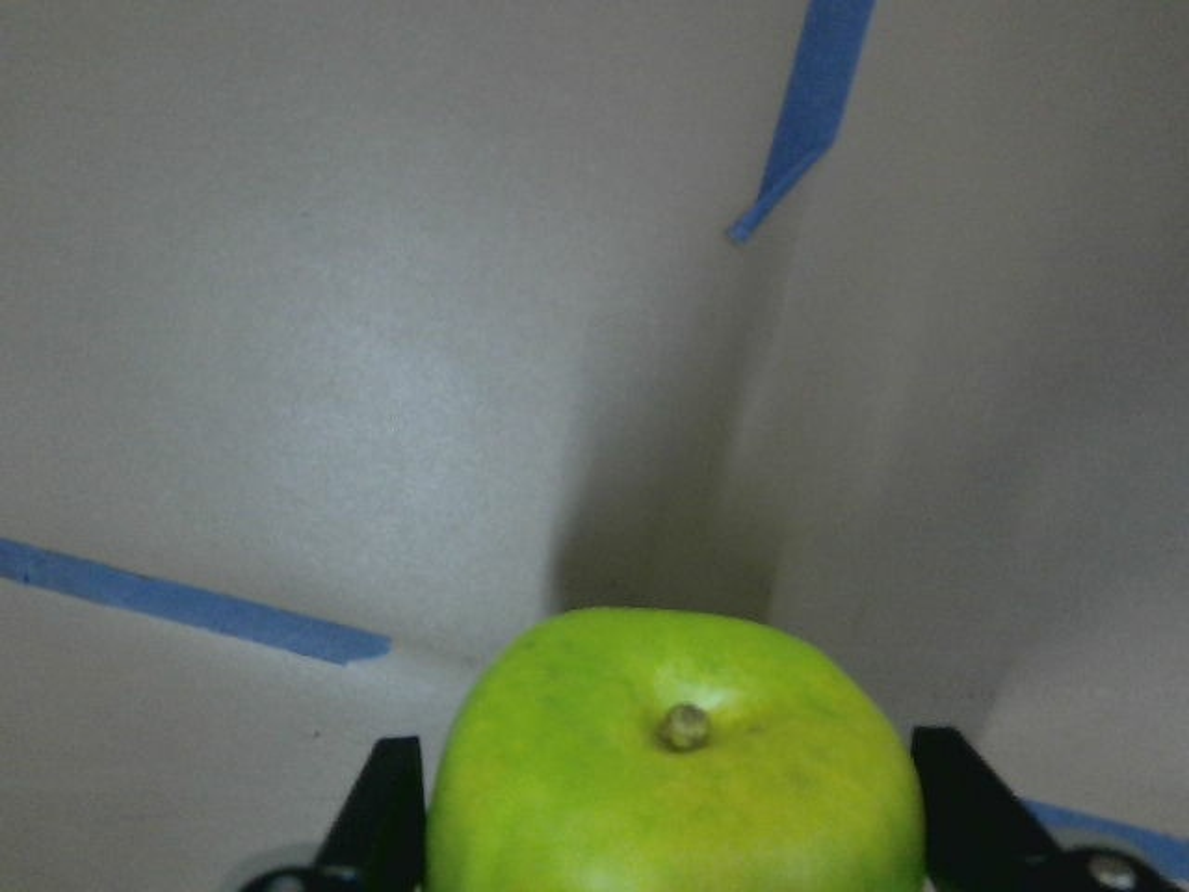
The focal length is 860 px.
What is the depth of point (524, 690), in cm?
13.4
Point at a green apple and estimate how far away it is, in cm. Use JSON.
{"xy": [638, 751], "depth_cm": 12.2}
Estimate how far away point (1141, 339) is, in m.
0.14
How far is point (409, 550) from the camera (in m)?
0.17
